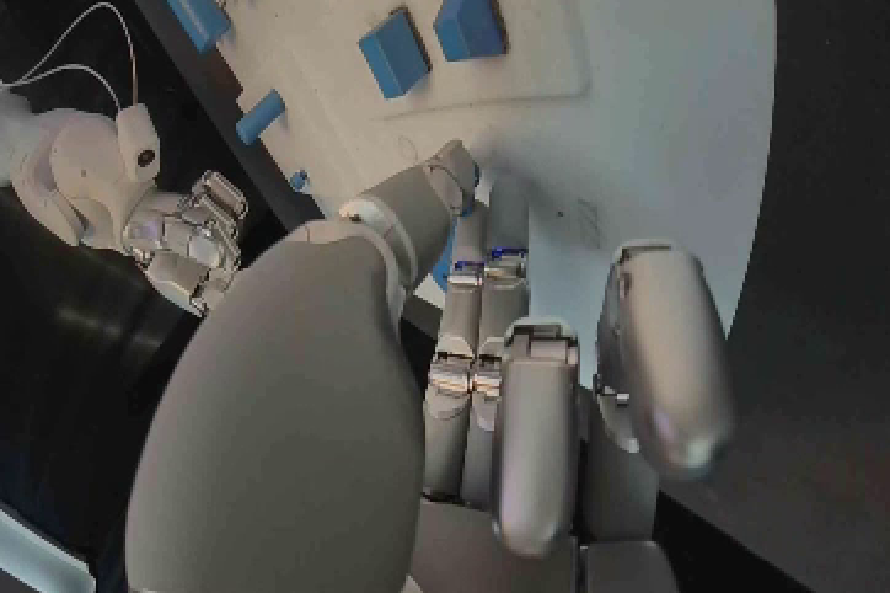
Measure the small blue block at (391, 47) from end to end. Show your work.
Actual span ≈ 2.2 cm
Edges: (381, 25), (411, 87)
Span in pixels = √((411 − 381)² + (87 − 25)²) = 69 px
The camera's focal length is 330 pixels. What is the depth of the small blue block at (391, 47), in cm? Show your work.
Distance = focal length × actual span / span in pixels = 330 × 2.2 / 69 = 10.5 cm
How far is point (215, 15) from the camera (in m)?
0.204
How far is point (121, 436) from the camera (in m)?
1.052
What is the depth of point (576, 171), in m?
0.109
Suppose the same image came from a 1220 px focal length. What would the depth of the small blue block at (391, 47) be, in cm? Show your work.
Distance = focal length × actual span / span in pixels = 1220 × 2.2 / 69 = 38.9 cm
